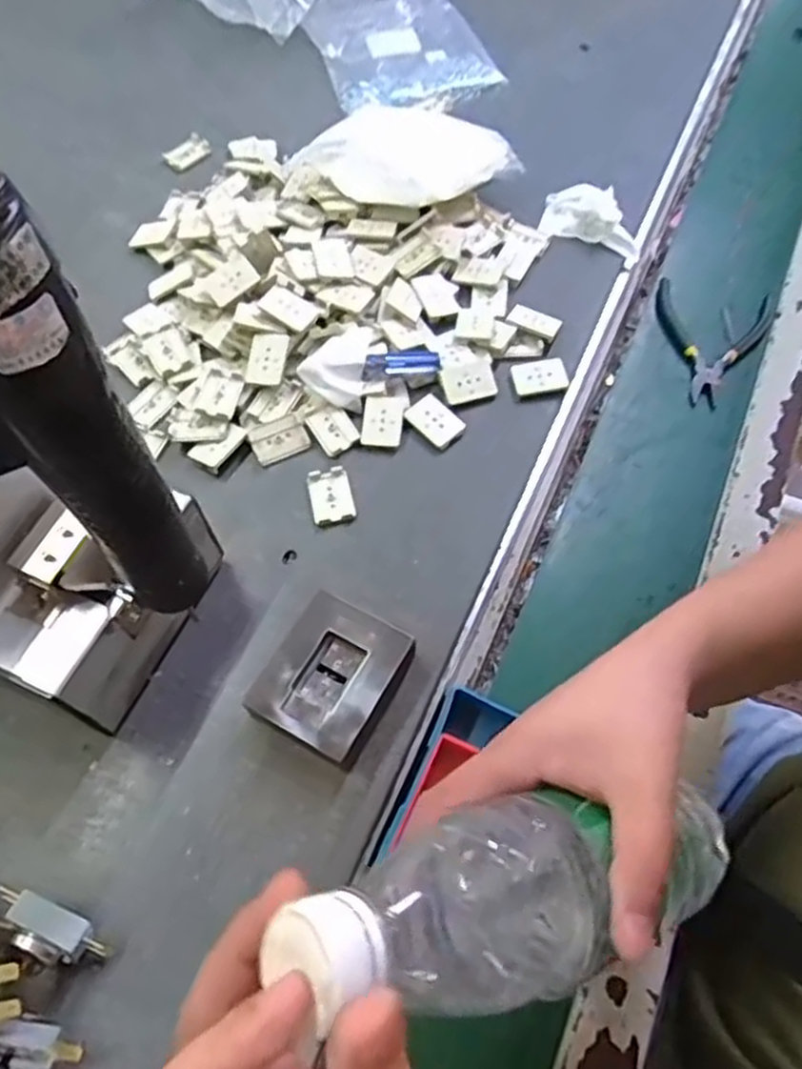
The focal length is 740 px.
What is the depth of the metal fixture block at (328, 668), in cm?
43.0
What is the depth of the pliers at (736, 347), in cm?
59.9
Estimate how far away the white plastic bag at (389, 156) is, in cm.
59.8
